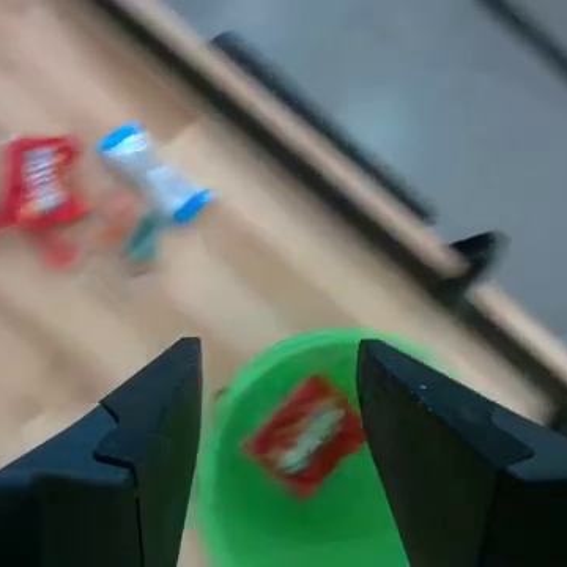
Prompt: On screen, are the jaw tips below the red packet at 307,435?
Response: no

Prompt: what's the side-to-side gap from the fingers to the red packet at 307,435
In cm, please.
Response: 3.8 to the right

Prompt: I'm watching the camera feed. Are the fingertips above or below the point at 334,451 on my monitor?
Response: above

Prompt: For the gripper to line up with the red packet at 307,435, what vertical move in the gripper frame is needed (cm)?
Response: 19.4 down

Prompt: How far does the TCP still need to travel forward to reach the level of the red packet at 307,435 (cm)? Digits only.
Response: 23.3

